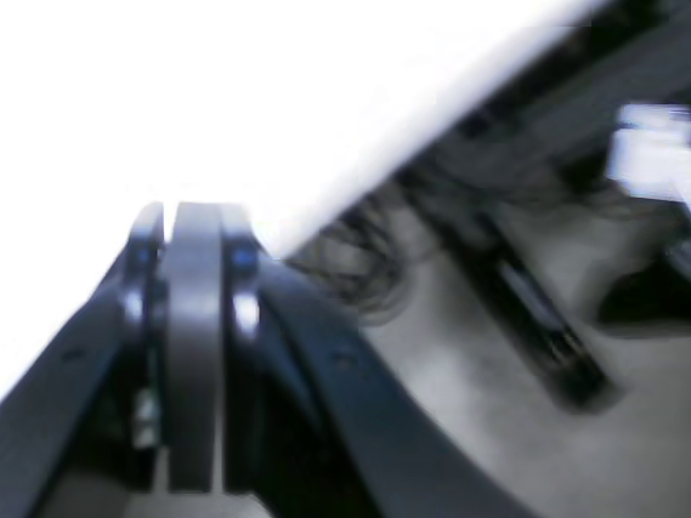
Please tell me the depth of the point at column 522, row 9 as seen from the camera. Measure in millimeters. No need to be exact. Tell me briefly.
Maybe 231 mm.
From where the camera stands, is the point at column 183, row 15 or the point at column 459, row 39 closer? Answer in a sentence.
It's the point at column 183, row 15.
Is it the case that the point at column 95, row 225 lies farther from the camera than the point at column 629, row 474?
nope
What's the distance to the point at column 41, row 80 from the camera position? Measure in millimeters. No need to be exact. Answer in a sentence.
That's 169 mm.
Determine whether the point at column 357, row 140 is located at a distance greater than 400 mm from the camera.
nope
